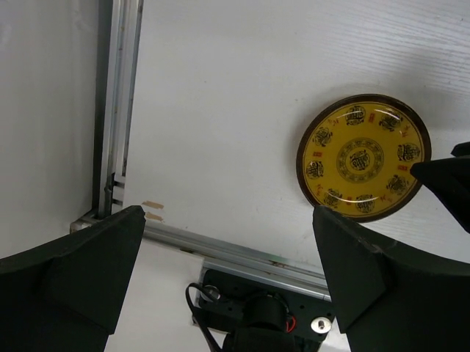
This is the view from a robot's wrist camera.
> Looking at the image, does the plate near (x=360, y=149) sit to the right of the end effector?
yes
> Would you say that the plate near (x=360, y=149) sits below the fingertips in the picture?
No.
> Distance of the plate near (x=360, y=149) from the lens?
Depth: 33.9 cm.
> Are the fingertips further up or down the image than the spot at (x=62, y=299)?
The fingertips are further up in the image.
